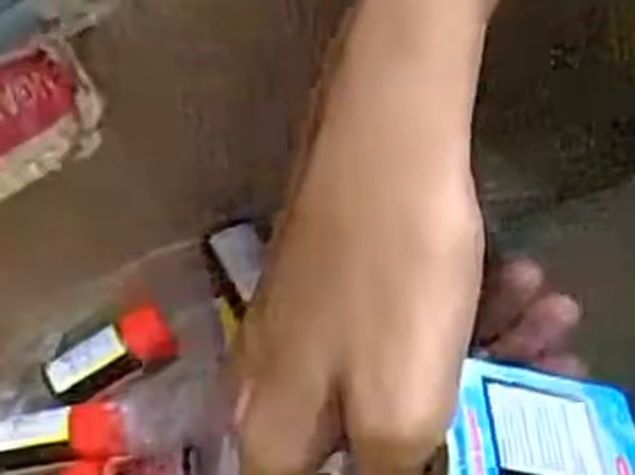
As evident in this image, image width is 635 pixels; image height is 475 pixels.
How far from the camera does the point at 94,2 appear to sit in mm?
321

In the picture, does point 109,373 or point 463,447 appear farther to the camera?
point 109,373

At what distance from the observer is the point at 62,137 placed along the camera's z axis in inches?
12.13

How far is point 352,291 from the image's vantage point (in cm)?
22.1

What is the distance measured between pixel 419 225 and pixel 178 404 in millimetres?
244

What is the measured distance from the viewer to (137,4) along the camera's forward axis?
326 mm

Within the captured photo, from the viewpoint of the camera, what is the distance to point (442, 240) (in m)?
0.223

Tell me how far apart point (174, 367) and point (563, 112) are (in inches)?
7.56

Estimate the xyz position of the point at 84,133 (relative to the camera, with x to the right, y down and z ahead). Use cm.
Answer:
(-6.7, -3.0, 30.9)

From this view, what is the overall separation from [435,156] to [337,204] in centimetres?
2.4

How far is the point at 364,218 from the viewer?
0.731 ft

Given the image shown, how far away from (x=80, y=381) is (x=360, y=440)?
240 mm

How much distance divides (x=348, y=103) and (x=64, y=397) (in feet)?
0.824

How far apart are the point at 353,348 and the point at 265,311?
0.029m

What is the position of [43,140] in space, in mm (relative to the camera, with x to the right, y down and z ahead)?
(-79, -28, 308)

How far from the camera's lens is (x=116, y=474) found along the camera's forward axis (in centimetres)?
40.7

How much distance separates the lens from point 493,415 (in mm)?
235

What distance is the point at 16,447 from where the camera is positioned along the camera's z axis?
41.8 cm

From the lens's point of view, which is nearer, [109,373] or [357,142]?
[357,142]

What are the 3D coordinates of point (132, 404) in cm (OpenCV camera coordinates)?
(-7.7, 7.1, 43.9)
